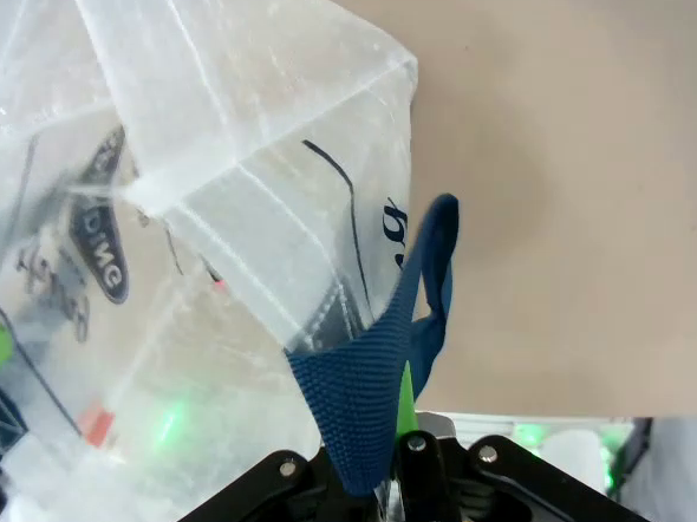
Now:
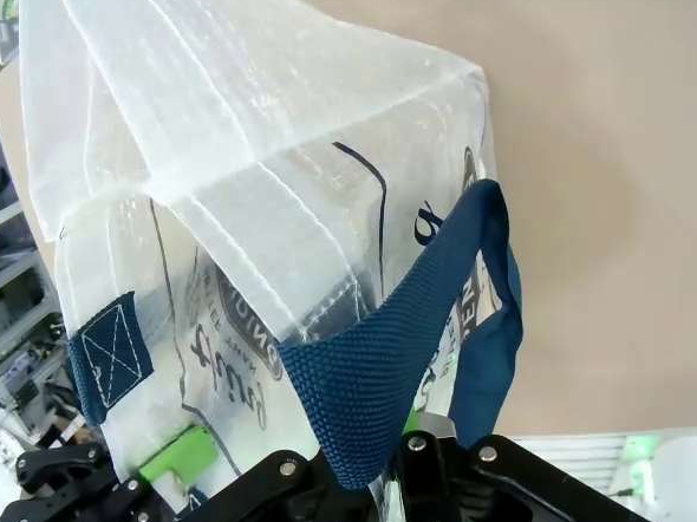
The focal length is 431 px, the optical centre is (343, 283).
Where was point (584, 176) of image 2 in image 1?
[495, 156]
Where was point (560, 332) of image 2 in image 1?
[455, 308]
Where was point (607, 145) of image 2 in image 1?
[523, 130]
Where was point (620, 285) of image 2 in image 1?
[520, 268]
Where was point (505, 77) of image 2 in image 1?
[430, 50]
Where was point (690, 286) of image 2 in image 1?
[592, 278]
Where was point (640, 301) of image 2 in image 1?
[540, 286]
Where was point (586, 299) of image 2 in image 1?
[484, 278]
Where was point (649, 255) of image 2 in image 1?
[552, 242]
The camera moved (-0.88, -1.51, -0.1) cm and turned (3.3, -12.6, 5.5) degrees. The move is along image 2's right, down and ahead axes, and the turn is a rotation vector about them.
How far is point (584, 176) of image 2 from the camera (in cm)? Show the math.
In image 1: (495, 156)
Lens distortion: too large to triangulate
Estimated depth: about 31.1 cm
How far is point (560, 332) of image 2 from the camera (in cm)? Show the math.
In image 1: (455, 308)
Lens distortion: too large to triangulate
Estimated depth: about 38.5 cm
